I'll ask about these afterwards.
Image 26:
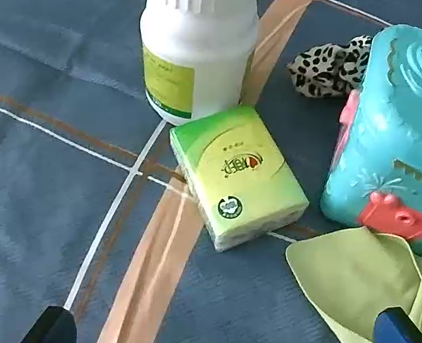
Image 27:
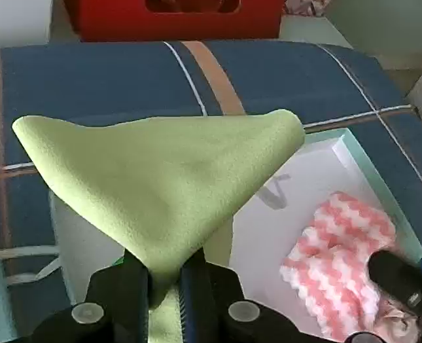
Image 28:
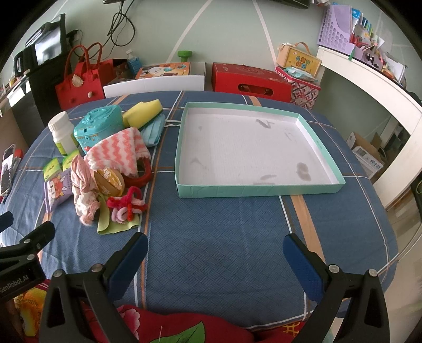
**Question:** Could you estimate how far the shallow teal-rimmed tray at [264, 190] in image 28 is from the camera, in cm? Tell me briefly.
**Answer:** That's 21.9 centimetres.

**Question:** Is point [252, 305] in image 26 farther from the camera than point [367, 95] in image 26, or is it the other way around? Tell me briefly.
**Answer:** That would be point [252, 305] in image 26.

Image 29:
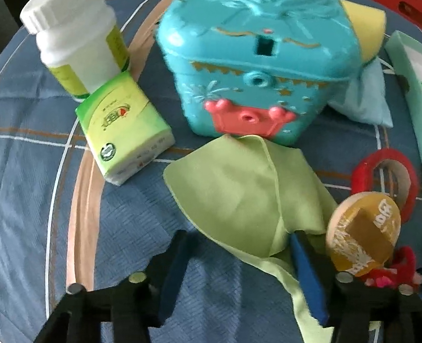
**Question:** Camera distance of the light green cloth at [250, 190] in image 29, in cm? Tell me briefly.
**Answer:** Roughly 12.4 centimetres.

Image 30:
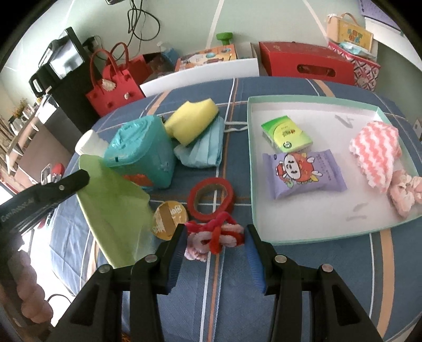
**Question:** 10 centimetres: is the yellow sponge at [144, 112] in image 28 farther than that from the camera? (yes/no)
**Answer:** yes

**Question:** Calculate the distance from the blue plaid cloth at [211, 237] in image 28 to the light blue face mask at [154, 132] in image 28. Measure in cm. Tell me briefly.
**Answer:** I'd say 20.8 centimetres.

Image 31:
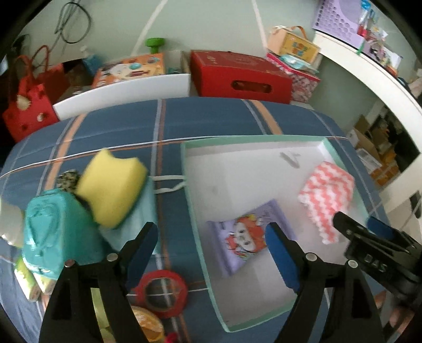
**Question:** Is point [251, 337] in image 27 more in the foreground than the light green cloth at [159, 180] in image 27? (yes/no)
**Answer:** yes

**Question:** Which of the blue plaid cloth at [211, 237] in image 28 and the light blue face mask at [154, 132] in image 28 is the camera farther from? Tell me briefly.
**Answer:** The light blue face mask is farther.

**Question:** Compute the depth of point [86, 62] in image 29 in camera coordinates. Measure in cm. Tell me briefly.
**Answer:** Its depth is about 11.3 centimetres.

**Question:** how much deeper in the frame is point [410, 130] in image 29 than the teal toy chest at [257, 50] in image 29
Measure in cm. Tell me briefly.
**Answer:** Estimated 7.1 centimetres.

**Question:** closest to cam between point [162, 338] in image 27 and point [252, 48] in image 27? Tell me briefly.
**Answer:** Point [162, 338] in image 27 is the nearer one.

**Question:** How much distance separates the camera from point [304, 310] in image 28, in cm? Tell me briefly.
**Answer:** 13.1 centimetres or so.

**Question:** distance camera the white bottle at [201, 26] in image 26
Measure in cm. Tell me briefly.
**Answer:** The camera is 15.5 centimetres from the white bottle at [201, 26] in image 26.

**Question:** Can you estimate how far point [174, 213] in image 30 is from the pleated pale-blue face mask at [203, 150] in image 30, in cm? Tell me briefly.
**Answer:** Best guess: 9.1 centimetres.

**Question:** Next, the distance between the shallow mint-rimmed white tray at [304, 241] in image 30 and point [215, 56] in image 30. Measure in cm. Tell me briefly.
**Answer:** approx 59.6 centimetres

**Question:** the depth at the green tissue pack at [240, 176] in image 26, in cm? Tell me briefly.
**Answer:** I'd say 17.7 centimetres.

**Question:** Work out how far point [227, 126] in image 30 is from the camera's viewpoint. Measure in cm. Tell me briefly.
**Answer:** Its depth is about 26.1 centimetres.

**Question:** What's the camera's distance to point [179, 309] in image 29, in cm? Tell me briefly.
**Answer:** Around 10.7 centimetres.

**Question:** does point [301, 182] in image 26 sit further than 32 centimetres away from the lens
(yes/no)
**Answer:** no

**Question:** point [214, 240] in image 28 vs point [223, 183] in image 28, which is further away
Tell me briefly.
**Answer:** Farther: point [223, 183] in image 28

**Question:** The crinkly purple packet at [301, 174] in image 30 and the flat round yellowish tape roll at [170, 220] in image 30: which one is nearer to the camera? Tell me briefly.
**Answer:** The crinkly purple packet is closer.

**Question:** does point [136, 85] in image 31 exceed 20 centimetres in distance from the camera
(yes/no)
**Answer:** yes

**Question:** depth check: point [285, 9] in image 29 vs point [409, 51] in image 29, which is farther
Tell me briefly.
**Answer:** Point [409, 51] in image 29 is deeper.

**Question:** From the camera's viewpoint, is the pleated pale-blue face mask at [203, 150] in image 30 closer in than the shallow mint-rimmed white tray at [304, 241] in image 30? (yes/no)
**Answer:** no

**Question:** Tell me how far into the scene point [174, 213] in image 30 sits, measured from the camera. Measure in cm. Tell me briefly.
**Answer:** Estimated at 18.7 centimetres.

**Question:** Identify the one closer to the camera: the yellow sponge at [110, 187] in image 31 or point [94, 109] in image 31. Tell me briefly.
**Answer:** It's the yellow sponge at [110, 187] in image 31.

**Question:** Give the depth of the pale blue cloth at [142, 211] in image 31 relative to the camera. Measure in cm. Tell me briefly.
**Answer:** Close to 16.0 centimetres.

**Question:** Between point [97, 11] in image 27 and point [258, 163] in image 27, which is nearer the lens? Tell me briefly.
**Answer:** Point [258, 163] in image 27 is nearer the lens.

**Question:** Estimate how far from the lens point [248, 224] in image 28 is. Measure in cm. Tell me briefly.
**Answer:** Depth: 20.3 centimetres.

